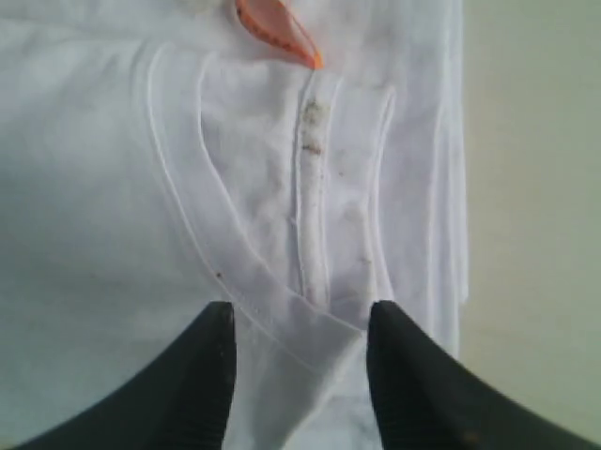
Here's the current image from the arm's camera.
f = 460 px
From the camera's view, does the orange neck tag sit left or right of the gripper?
Left
Relative to the orange neck tag seen at (274, 28), how far left/right, up/down and forward/back is the ribbed collar seen at (310, 187), using the camera's directions?
1.4 centimeters right, 6.5 centimeters down, 0.9 centimeters back
